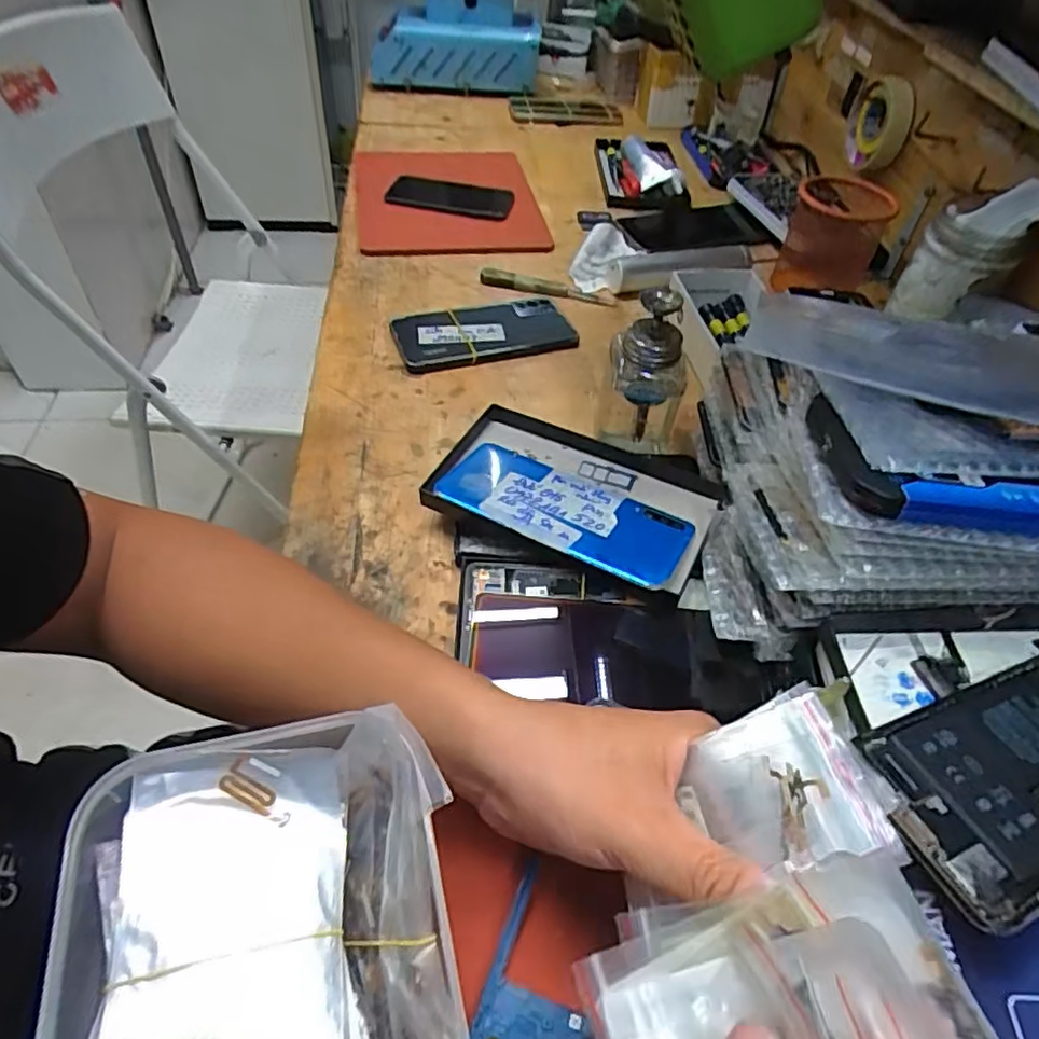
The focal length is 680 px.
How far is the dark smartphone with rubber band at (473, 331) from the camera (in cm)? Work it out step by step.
Edges: (395, 347), (567, 319)
True span ~ 15.4 cm
Span in the image = sqrt((567 - 395)**2 + (347 - 319)**2) = 174 px
Depth = focal length * true span / span in the image = 680 * 15.4 / 174 = 60.2 cm
